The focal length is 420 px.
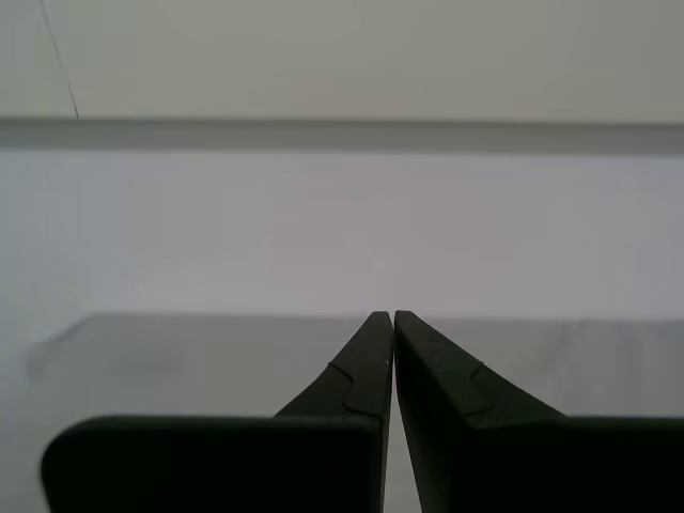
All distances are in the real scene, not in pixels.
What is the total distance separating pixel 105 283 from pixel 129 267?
0.048 metres

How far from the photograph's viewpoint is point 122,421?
0.111ft

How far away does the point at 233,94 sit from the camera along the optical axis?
42.4 cm

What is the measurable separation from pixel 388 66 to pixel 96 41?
0.283 meters

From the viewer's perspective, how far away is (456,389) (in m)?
0.064

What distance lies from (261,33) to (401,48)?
0.441ft

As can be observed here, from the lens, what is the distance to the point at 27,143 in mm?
480

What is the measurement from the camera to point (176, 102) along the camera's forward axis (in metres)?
0.427

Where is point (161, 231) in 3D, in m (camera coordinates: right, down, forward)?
(-0.242, -0.038, 0.535)

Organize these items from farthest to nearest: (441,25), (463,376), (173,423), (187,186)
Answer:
(187,186) → (441,25) → (463,376) → (173,423)

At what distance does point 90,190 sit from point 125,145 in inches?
3.13

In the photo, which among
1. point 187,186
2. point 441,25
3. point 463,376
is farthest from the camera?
point 187,186

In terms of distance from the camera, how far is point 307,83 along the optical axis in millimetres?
420

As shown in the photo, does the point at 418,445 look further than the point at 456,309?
No

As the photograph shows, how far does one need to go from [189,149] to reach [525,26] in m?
0.374

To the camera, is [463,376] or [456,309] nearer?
[463,376]

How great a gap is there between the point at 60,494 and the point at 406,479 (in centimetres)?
44.3

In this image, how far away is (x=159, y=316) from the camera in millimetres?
605

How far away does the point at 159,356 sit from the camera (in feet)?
1.749

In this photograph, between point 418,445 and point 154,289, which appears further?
point 154,289

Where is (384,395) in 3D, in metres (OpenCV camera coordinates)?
(0.005, 0.020, 0.063)

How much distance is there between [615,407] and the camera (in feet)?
1.659

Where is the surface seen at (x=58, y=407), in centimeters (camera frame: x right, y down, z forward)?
(-33.6, 16.8, 47.7)
